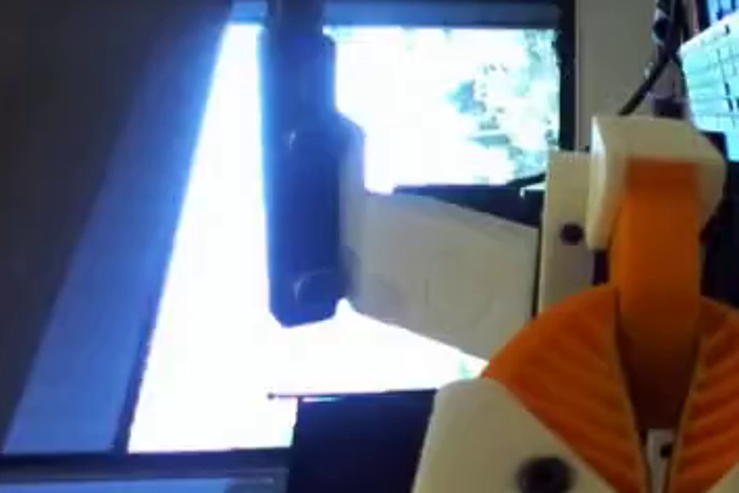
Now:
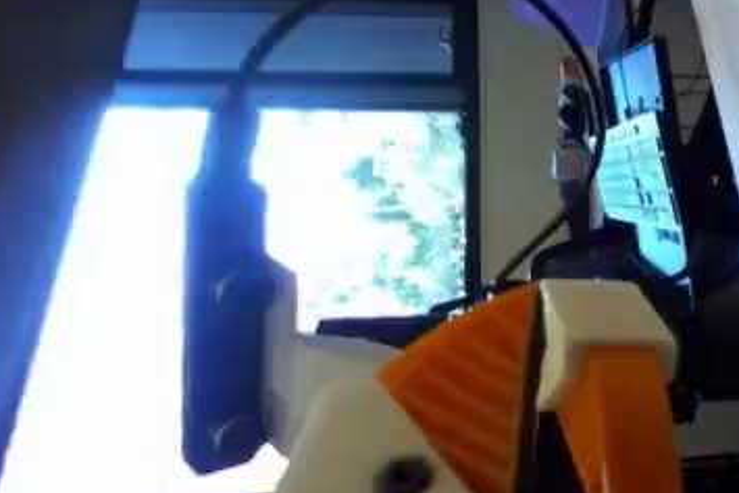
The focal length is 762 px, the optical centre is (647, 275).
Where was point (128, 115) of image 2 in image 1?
[244, 32]
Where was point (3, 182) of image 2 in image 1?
[137, 95]
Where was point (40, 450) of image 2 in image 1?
[177, 342]
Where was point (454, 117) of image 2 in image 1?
[551, 35]
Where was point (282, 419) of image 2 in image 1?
[357, 276]
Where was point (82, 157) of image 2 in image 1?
[205, 72]
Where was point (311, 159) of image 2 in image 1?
[412, 76]
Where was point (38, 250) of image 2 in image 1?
[169, 160]
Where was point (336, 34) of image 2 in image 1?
out of view
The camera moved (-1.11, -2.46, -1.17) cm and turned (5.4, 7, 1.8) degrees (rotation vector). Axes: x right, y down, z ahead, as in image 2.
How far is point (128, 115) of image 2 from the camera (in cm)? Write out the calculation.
In image 1: (244, 32)
Lens distortion: small
Without the rotation = (244, 32) rotated by (-5.4, -7, -1.8) degrees = (122, 109)
Parallax in x = 122 - 128 = -6 px, too small to triangulate
Depth ≈ 284.5 cm
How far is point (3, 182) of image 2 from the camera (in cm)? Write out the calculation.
In image 1: (137, 95)
Lens distortion: small
Without the rotation = (137, 95) rotated by (-5.4, -7, -1.8) degrees = (-4, 175)
Parallax in x = -4 - 3 = -7 px, too small to triangulate
Depth ≈ 256.5 cm
